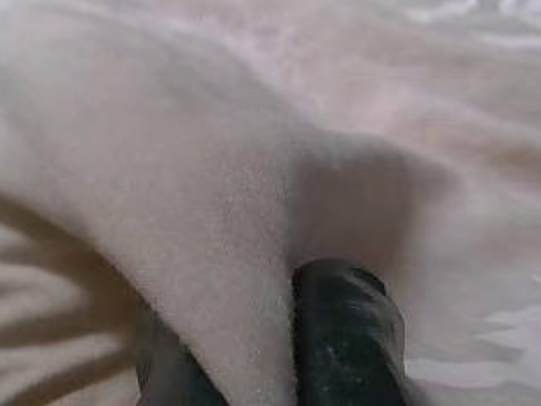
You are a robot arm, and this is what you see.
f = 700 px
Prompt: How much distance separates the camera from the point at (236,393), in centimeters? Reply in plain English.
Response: The distance from the camera to the point at (236,393) comes out to 6.1 centimetres.

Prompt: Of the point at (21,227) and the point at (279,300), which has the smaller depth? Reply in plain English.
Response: Between the point at (21,227) and the point at (279,300), the one closer to the camera is the point at (279,300).

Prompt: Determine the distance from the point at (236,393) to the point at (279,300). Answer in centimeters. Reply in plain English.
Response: The straight-line distance between the point at (236,393) and the point at (279,300) is 1.2 centimetres.

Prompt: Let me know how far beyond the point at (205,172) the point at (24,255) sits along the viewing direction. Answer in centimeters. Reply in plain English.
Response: The distance from the camera to the point at (24,255) exceeds that to the point at (205,172) by 3.9 centimetres.

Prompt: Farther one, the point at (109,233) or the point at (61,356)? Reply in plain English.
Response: Out of the point at (109,233) and the point at (61,356), the one further from the camera is the point at (61,356).

